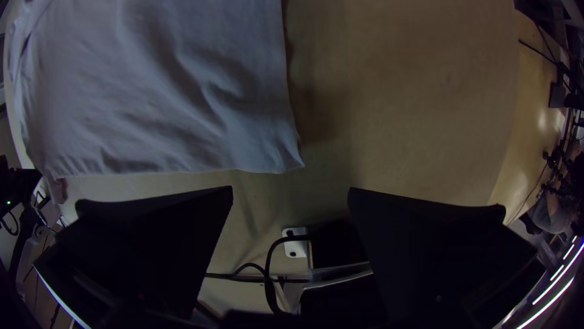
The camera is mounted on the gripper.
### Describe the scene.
A pale, wrinkled piece of fabric lies on a plain yellowish-tan surface, seen from above through a wide-angle lens. Two dark gripper fingers reach in from the bottom, with a black cable between them. The edges of the view are dim and cluttered with equipment.

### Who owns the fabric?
The photo doesn't show who owns the fabric, so I can't tell.

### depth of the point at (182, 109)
Approximately 152 millimetres

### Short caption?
Pale cloth on a table

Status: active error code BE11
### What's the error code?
The error code is BE11.

